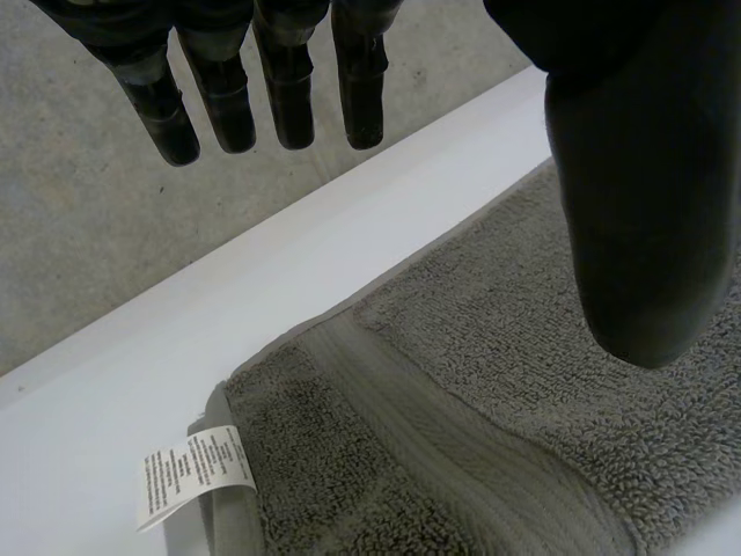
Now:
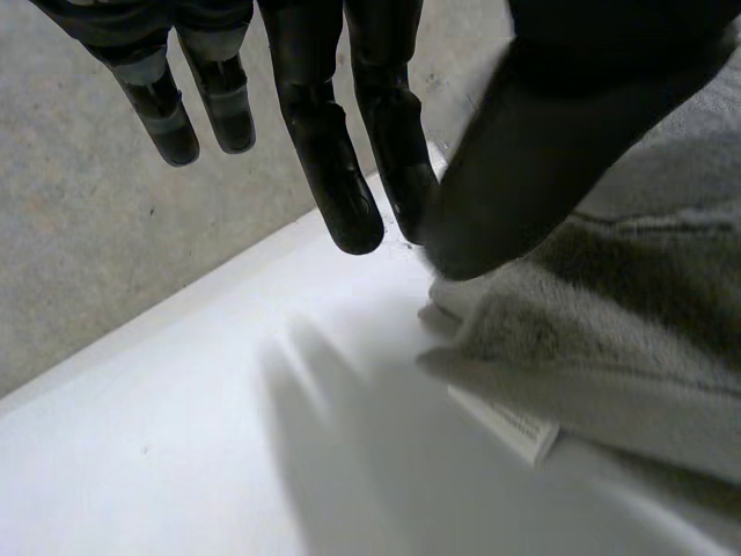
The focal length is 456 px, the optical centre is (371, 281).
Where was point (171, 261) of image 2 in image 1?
[179, 238]
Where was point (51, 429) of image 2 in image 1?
[114, 388]
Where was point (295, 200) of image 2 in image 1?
[296, 183]
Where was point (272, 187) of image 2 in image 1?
[275, 169]
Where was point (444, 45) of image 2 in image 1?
[430, 44]
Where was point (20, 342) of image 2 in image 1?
[28, 316]
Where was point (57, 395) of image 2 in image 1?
[94, 362]
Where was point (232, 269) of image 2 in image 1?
[244, 246]
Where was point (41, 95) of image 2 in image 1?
[55, 70]
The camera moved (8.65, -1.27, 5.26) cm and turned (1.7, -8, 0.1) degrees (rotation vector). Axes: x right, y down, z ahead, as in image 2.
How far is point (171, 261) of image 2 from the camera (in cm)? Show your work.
In image 1: (179, 238)
Lens distortion: small
Without the rotation = (179, 238) rotated by (-1.7, 8, -0.1) degrees = (251, 254)
Disparity in x = 251 - 171 = 80 px
Pixels from centre = 251 - 371 = -120 px
Depth = (focal length * move right - pixels from centre * move ahead) / disparity = (456 * 8.65 - (-120) * 5.26) / 80 = (3944.4 - (-631.2)) / 80 = 4575.6 / 80 = 57.2 cm
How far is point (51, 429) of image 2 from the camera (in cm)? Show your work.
In image 1: (114, 388)
Lens distortion: small
Without the rotation = (114, 388) rotated by (-1.7, 8, -0.1) degrees = (191, 395)
Disparity in x = 191 - 51 = 140 px
Pixels from centre = 191 - 371 = -180 px
Depth = (focal length * move right - pixels from centre * move ahead) / disparity = (456 * 8.65 - (-180) * 5.26) / 140 = (3944.4 - (-946.8)) / 140 = 4891.2 / 140 = 34.9 cm
